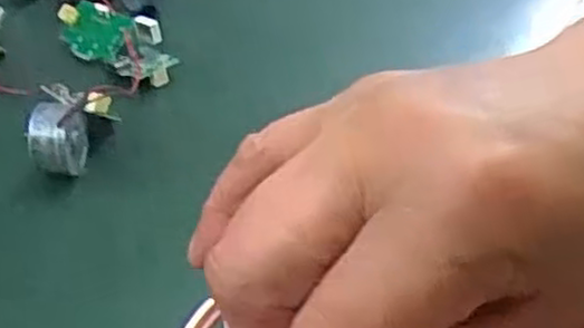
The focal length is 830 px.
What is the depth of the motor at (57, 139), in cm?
28.2
